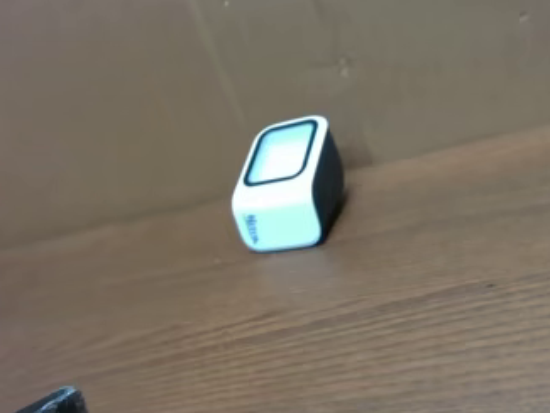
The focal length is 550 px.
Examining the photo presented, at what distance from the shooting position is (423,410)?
1.000 ft

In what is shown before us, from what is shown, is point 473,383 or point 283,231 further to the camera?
point 283,231

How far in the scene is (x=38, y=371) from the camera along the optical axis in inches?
20.95

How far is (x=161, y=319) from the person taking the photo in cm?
52.7

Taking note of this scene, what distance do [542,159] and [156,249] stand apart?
44.4 cm

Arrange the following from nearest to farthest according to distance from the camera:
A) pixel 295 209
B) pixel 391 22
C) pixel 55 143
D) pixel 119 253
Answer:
pixel 295 209, pixel 391 22, pixel 119 253, pixel 55 143

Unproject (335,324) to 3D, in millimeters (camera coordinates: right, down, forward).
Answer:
(47, 88, 409)

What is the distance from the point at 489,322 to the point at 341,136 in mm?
348

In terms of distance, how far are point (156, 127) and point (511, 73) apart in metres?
0.44

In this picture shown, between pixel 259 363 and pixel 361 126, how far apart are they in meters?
0.33

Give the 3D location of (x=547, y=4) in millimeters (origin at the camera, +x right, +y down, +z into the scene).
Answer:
(263, -196, 500)

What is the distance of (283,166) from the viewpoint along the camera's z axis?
1.780 feet

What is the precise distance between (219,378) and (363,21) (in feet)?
1.26

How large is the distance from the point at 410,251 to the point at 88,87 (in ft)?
1.60

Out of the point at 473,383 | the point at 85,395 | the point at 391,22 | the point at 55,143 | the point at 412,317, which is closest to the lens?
the point at 473,383

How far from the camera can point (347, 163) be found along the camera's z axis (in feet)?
2.16

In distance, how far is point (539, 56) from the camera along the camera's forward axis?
1.723 feet

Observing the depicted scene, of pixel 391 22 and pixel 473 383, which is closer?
pixel 473 383

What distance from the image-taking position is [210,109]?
69.0cm

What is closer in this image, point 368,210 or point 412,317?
point 412,317

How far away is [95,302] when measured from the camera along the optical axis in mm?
617

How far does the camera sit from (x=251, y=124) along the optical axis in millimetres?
681

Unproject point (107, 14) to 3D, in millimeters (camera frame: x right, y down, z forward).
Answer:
(-191, -224, 675)
